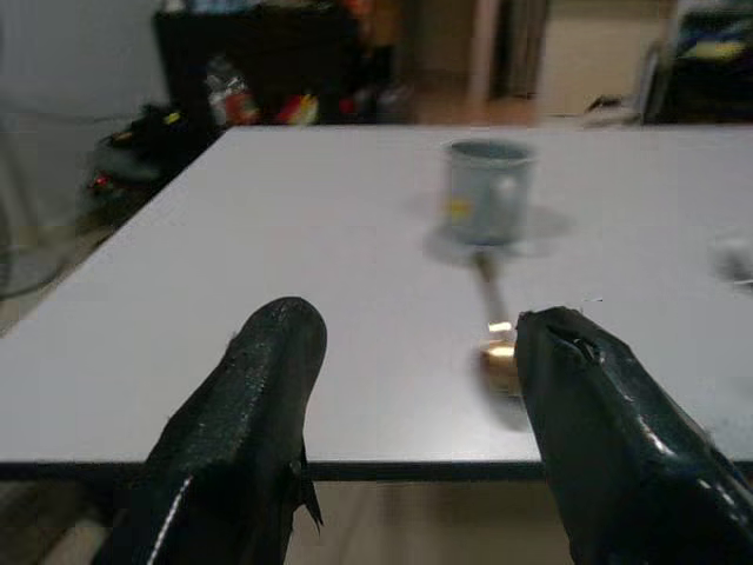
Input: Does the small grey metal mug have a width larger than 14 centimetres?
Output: no
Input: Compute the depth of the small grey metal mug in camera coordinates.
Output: 39.3 centimetres
